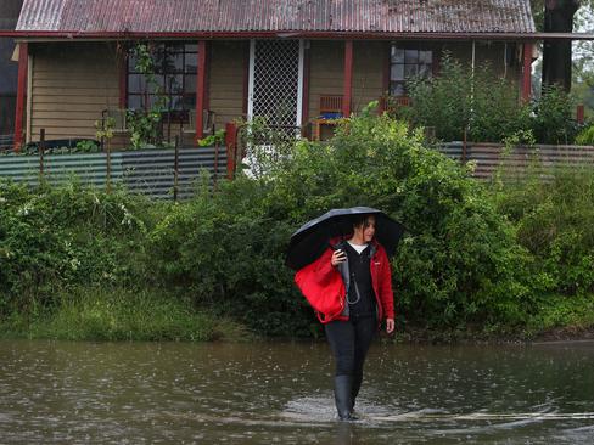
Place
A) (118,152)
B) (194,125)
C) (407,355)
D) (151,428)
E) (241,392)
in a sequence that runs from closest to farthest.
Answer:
(151,428) < (241,392) < (407,355) < (118,152) < (194,125)

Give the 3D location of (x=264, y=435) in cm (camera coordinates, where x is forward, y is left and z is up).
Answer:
(997, 25, -168)

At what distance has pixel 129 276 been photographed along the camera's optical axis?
1669 centimetres

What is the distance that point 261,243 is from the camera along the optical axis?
53.0ft

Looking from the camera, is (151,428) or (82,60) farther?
(82,60)

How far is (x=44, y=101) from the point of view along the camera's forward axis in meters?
25.7

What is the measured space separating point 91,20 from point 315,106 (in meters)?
4.64

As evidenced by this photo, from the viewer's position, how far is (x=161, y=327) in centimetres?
1586

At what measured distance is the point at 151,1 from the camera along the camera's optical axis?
2497 cm

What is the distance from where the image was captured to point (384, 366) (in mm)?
13979

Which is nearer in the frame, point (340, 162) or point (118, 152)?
point (340, 162)

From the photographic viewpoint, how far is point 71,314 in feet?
52.6

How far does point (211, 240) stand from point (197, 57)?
372 inches

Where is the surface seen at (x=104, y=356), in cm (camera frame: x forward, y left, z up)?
(1433, 218, -152)

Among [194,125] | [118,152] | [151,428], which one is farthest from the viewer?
[194,125]

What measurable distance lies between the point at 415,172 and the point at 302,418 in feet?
20.4

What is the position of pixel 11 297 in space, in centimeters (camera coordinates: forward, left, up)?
(1640, 368, -97)

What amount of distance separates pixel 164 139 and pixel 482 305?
10.6 meters

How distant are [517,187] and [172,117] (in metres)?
9.16

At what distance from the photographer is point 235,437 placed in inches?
390

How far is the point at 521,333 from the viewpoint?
53.0 ft

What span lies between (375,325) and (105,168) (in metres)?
9.99

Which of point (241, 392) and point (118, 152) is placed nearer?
point (241, 392)
